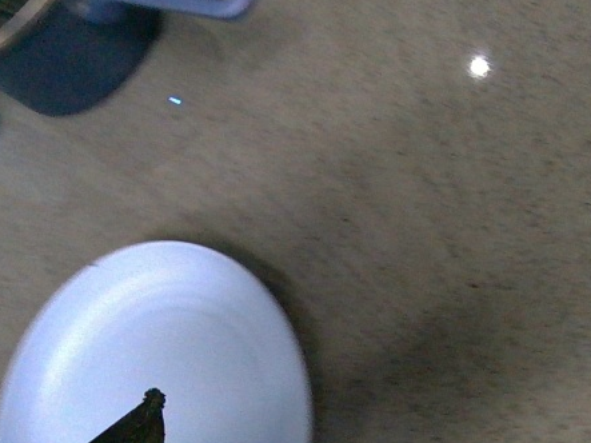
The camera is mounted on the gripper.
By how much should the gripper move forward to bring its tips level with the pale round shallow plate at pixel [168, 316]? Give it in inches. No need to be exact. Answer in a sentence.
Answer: The along-axis distance from the fingertips to the pale round shallow plate at pixel [168, 316] works out to 8 in.
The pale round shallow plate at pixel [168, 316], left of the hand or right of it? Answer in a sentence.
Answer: In the photo, the pale round shallow plate at pixel [168, 316] is found to the left of the gripper.
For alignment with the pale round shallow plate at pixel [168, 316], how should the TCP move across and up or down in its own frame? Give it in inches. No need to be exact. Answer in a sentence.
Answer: Aligning the claw with the pale round shallow plate at pixel [168, 316] in the gripper's own frame takes 4 in to the left and 4 in down.
